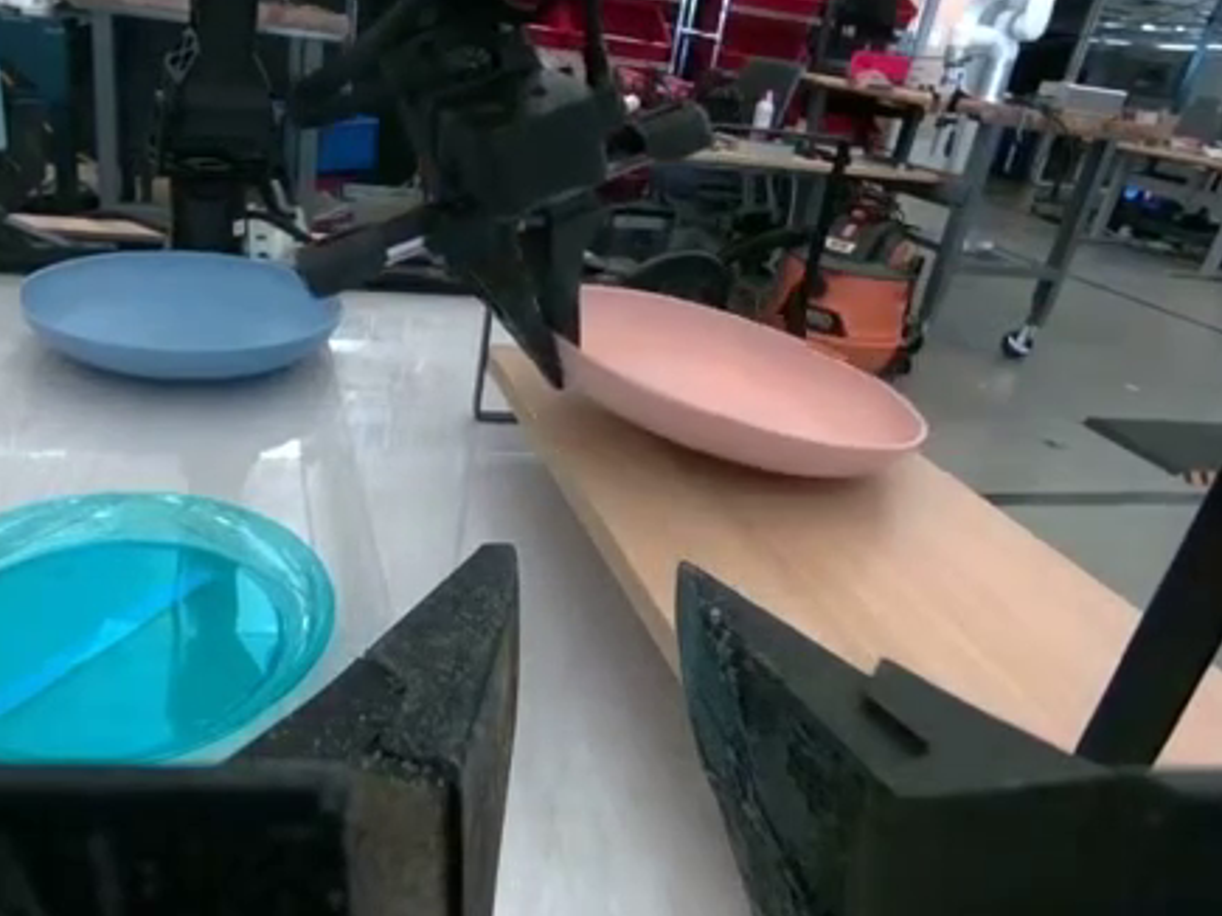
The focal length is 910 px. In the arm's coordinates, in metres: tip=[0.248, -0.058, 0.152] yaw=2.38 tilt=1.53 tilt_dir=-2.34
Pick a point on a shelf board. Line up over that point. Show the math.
Shelf board: pixel (858, 568)
Going straight down, the gripper lands: below the image
Error right in the image ≈ 0.142 m
Error up in the image ≈ 0.205 m
Image right, in the arm's axes = (cos(yaw), sin(yaw)) = (cos(2.38), sin(2.38)) = (-0.724, 0.690)
Image up, in the arm's axes = (-sin(yaw), cos(yaw)) = (-0.690, -0.724)
Move = error right * image right + error up * image up = 0.142 * (-0.724, 0.690) + 0.205 * (-0.690, -0.724) = (-0.244, -0.050) m
Target = tip + move = (0.248, -0.058) + (-0.244, -0.050) = (0.004, -0.108) m
Length of the move = sqrt((-0.244)^2 + (-0.050)^2) = 0.249 m
Lined up before the move (within 0.02 m)? 0.249 >= 0.02, so no
